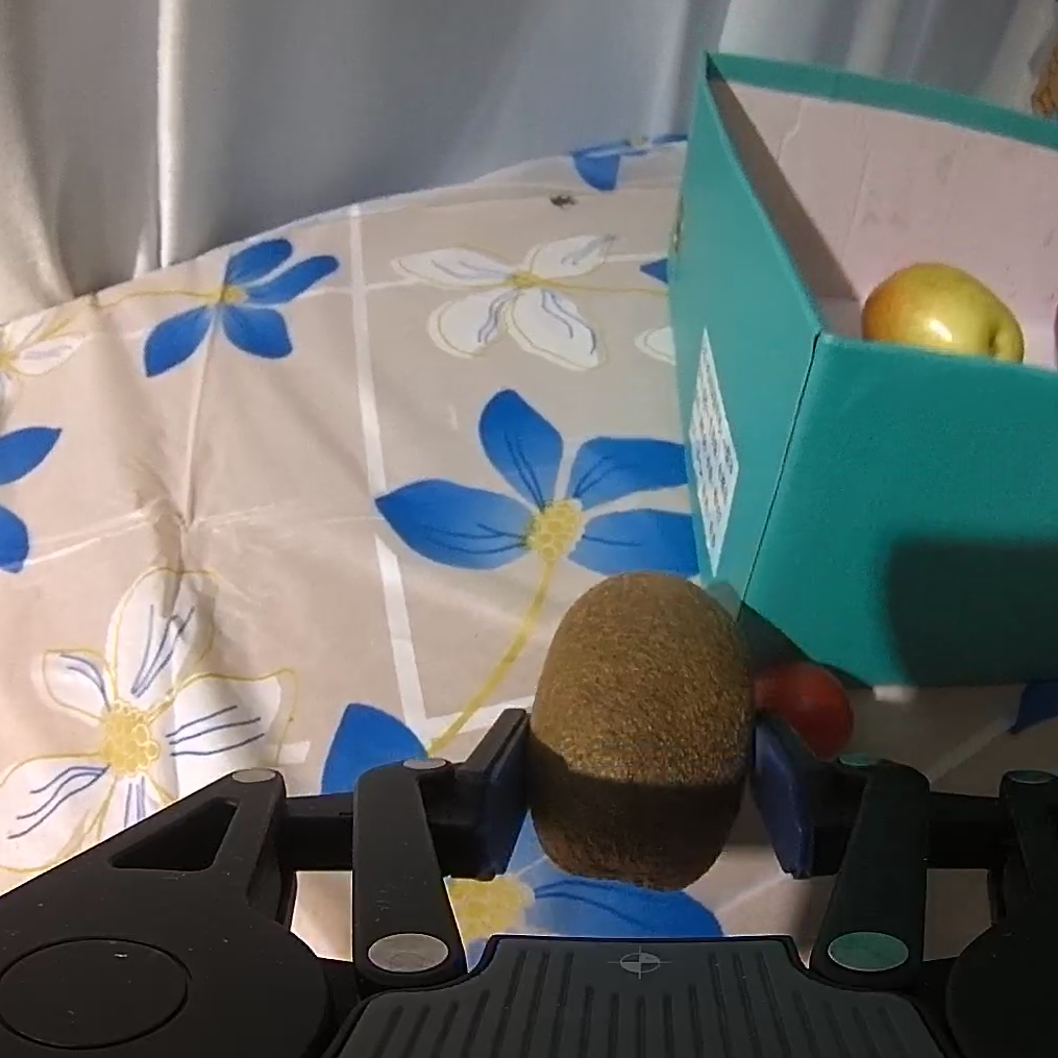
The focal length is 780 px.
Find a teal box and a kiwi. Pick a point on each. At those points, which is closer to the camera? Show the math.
Teal box: at (921, 515), depth ≈ 15.3 cm
Kiwi: at (643, 708), depth ≈ 12.4 cm
Depths: 12.4 < 15.3
Answer: kiwi
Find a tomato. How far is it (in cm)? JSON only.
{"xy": [800, 689], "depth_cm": 18.2}
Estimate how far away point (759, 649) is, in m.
0.19
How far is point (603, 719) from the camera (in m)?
0.12
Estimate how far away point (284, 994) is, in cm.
5.2
